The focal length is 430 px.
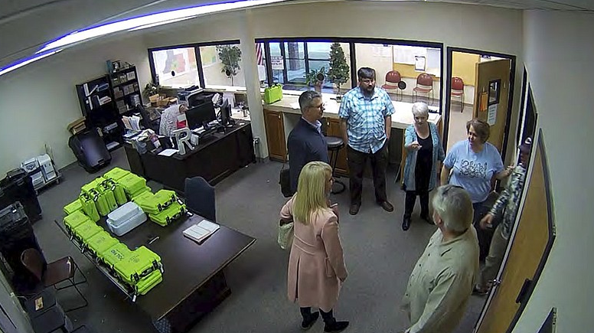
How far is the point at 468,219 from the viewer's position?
7.98 feet

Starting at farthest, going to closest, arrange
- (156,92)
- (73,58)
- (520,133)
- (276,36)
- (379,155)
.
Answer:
(156,92), (73,58), (276,36), (379,155), (520,133)

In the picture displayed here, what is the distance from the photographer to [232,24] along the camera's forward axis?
683 centimetres

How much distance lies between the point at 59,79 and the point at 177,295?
20.2ft

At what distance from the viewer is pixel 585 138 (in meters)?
1.23

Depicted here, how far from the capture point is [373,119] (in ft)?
16.8

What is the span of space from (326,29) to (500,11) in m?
2.41

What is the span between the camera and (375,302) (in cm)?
415

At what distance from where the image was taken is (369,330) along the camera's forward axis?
3854 mm

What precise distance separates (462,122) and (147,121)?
6132 millimetres

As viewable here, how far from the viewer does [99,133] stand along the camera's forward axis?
8393mm

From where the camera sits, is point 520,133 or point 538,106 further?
point 520,133

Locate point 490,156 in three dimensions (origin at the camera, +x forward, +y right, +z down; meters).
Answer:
(3.79, 1.72, -0.09)

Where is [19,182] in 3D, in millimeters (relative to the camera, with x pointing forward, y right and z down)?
(6402, -4127, 239)

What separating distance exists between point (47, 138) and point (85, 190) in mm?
3928

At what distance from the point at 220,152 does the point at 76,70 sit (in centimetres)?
364

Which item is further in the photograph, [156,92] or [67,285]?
[156,92]

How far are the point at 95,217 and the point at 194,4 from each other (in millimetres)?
3920

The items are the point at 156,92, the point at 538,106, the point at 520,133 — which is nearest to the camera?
the point at 538,106

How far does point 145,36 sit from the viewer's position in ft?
29.8

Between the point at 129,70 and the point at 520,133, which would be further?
the point at 129,70

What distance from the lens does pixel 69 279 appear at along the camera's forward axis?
4894mm

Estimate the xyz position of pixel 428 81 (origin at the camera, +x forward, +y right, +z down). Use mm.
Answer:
(8791, 2708, -1752)
